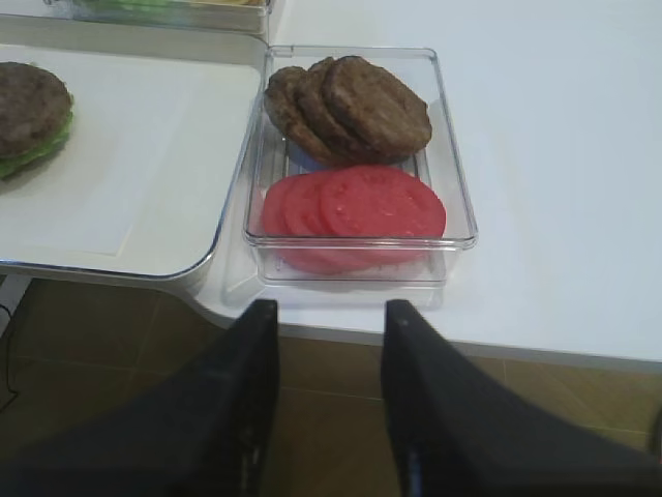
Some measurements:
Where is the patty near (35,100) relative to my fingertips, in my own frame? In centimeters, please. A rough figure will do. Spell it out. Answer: Left twenty-one centimetres, up two centimetres, forward twenty-six centimetres.
